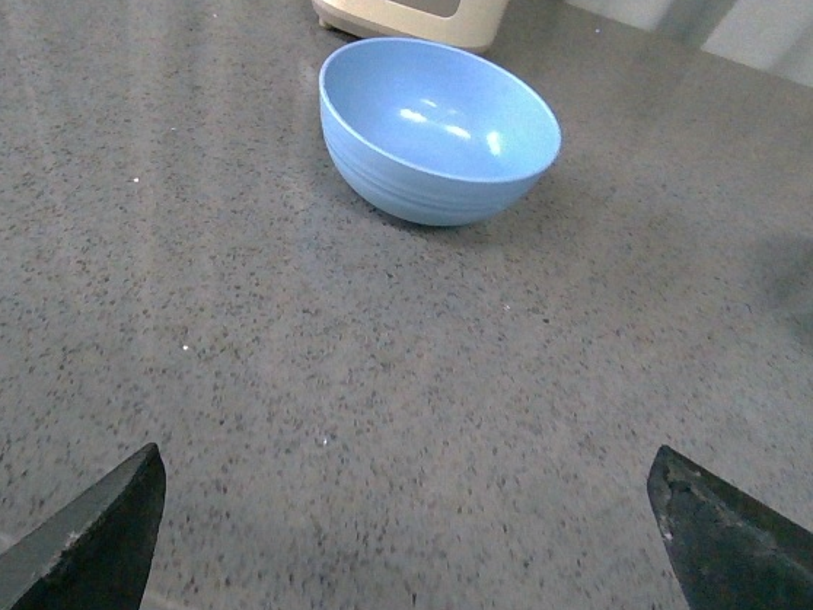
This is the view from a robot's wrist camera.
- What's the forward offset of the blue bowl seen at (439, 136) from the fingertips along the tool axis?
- 30.4 cm.
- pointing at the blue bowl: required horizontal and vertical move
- 5.0 cm to the right / 0.1 cm up.
